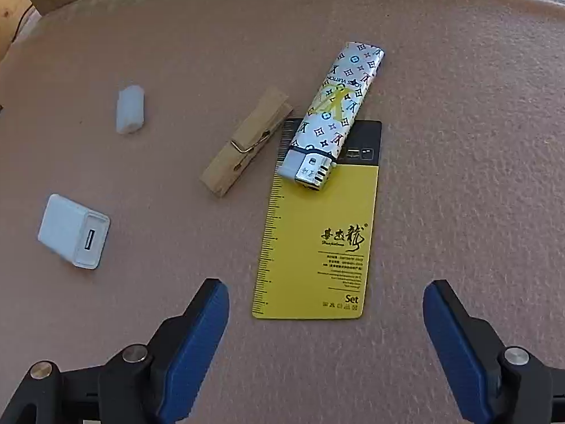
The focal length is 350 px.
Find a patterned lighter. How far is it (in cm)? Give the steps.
Pixel: (336, 109)
Edges: (311, 103), (354, 123)
Apparent span = √((354 − 311)² + (123 − 103)²) = 47 px
Physical span ≈ 2.3 cm
Distance from the camera = focal length × physical span / apparent span = 350 × 2.3 / 47 = 17.1 cm
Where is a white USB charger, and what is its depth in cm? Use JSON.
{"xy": [73, 230], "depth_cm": 16.5}
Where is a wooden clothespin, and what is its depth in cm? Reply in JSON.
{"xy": [246, 150], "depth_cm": 16.6}
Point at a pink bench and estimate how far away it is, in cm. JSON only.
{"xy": [520, 152], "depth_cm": 14.5}
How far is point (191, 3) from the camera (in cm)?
23.3
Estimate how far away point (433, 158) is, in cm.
15.4
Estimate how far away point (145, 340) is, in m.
0.159
